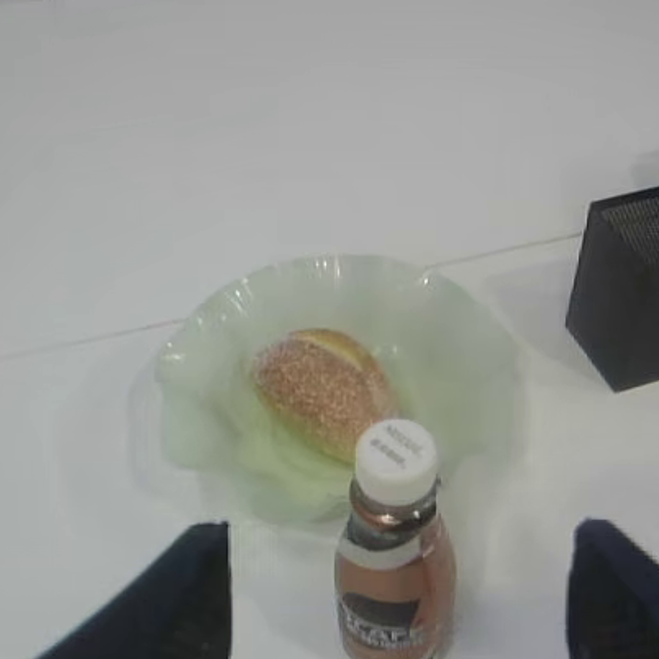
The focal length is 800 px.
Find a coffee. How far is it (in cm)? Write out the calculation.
Position in the image: (395, 559)
Edge pixels: (334, 555), (452, 544)
Size in pixels = √((452 − 334)² + (555 − 544)²) = 119 px
True size ≈ 5.1 cm
Distance from the camera = focal length × true size / size in pixels = 800 × 5.1 / 119 = 34.3 cm
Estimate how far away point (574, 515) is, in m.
0.475
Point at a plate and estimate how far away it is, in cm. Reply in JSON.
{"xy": [469, 351], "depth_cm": 51.6}
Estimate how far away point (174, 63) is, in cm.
85.2
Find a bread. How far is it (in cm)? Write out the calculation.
Position in the image: (322, 395)
Edge pixels: (286, 427), (364, 349)
Size in pixels = √((364 − 286)² + (427 − 349)²) = 110 px
True size ≈ 6.6 cm
Distance from the camera = focal length × true size / size in pixels = 800 × 6.6 / 110 = 48.0 cm
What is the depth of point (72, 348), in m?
0.575
